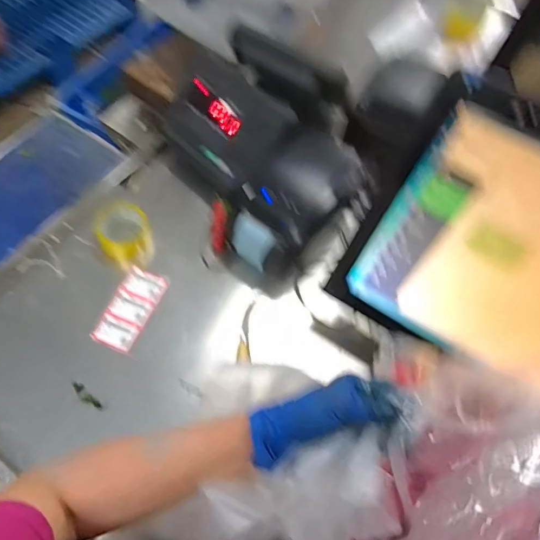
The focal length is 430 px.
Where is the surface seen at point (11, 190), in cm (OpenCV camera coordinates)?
(-71.4, -21.4, 113.4)

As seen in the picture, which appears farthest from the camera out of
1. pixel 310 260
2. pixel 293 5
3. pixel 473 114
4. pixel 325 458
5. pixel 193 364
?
pixel 293 5

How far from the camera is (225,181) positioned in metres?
0.84

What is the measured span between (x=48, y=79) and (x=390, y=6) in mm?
1769

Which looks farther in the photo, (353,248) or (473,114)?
(353,248)

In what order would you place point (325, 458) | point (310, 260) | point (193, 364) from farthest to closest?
point (310, 260)
point (193, 364)
point (325, 458)

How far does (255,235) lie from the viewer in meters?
0.73

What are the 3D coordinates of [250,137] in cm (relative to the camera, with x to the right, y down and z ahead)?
(-4.2, -23.3, 82.1)

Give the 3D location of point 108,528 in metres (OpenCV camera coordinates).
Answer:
(-0.136, 0.218, 0.318)

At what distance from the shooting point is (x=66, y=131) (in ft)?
4.15

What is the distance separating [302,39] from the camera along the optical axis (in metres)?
1.27

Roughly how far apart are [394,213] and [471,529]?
40.6 cm

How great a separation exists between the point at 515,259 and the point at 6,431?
74.9cm

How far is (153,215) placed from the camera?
850mm

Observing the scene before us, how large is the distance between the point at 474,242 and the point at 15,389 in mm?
700

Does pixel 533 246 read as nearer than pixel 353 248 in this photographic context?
Yes

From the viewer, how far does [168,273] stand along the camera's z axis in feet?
2.56

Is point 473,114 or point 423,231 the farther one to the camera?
point 423,231

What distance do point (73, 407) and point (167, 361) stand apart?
0.17m

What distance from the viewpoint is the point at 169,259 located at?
80.2 cm

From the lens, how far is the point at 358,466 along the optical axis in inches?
12.02

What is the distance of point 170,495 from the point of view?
32.9 cm

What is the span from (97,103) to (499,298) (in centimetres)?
162.4
